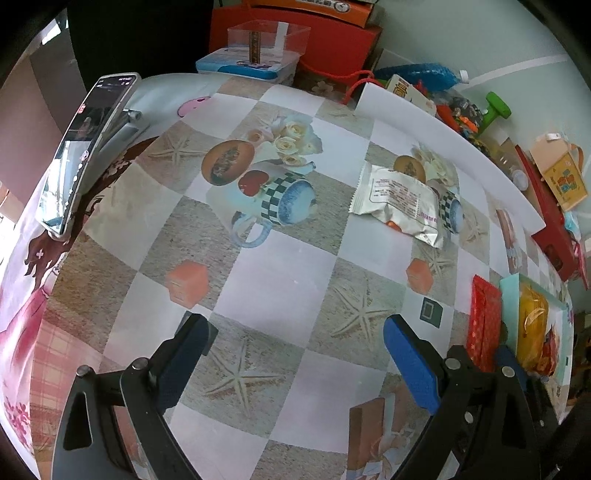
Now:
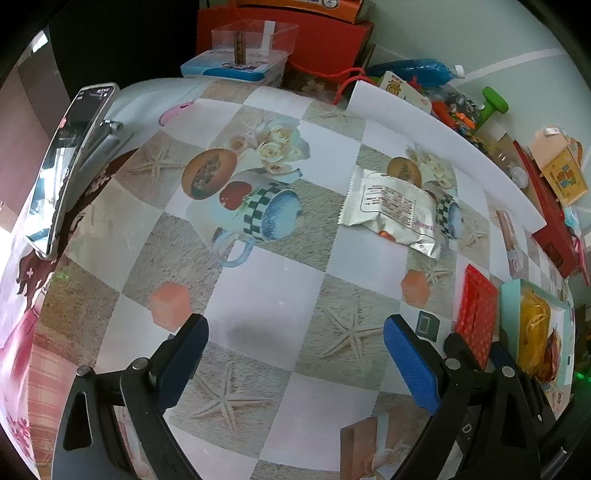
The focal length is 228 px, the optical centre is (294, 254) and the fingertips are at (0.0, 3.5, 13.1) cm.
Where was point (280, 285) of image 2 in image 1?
[295, 266]
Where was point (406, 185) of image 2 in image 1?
[411, 180]
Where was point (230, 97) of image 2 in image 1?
[246, 93]
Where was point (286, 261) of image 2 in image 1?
[301, 244]
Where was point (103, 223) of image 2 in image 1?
[123, 204]
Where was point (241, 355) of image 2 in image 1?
[256, 331]
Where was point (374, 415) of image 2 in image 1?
[381, 396]
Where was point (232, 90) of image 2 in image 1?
[247, 86]
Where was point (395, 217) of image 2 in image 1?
[402, 208]
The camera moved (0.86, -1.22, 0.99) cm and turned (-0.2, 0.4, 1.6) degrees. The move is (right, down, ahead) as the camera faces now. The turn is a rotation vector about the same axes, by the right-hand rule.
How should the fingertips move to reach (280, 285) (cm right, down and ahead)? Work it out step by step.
In image 1: (295, 266)
Lens distortion: small
Without the rotation = (295, 266) rotated by (0.2, -0.4, -1.6) degrees = (294, 265)
Shift in y = 265 - 285 = -20 px
Pixels from centre = 265 - 254 = 11 px
Depth = (focal length * move down - pixels from centre * move ahead) / shift = (228 * (-1.22) - 11 * 0.99) / (-20) = (-278.16 - 10.89) / (-20) = -289.05 / (-20) = 14.5 cm
Right of the camera = (x - centre x) * depth / focal length = (280 - 294) * 14.5 / 228 = -0.9 cm
Down from the camera = (y - centre y) * depth / focal length = (285 - 254) * 14.5 / 228 = 2.0 cm
Offset = (right, down, depth) - fingertips = (-0.9, 2.0, 14.5) - (0.0, 3.5, 13.1) = (-0.9, -1.5, 1.4) cm
Is that point where the fingertips would close? no
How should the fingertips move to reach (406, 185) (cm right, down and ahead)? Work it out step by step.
In image 1: (411, 180)
Lens distortion: too large to triangulate
Depth by eye ~ 16.6 cm
Right of the camera ~ 9.3 cm
Down from the camera ~ -5.7 cm
Offset = (right, down, depth) - fingertips = (9.3, -5.7, 16.6) - (0.0, 3.5, 13.1) = (9.3, -9.2, 3.5) cm
Is that point where the fingertips would close? no
